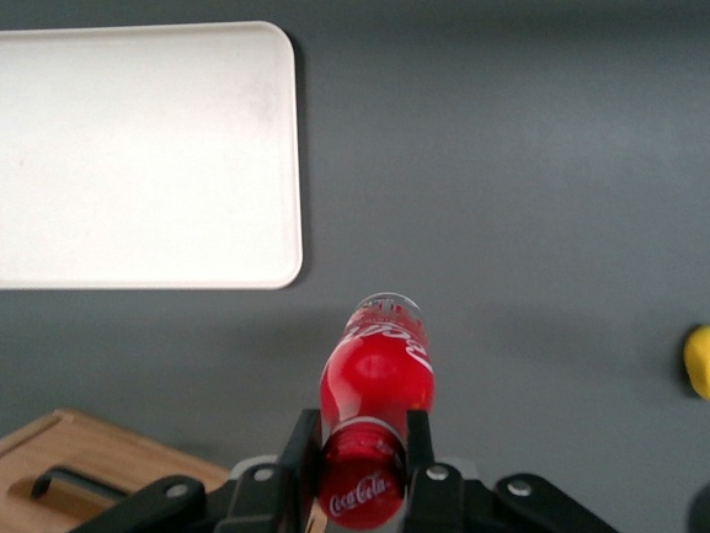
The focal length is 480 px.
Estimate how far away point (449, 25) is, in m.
0.461
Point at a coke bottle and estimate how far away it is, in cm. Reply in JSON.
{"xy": [378, 378], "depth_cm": 19.5}
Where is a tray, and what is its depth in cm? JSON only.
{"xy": [135, 156], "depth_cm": 49.9}
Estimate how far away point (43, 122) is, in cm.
49.9
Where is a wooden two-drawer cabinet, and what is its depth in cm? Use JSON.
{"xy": [60, 484], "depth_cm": 43.7}
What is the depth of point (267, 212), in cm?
50.0
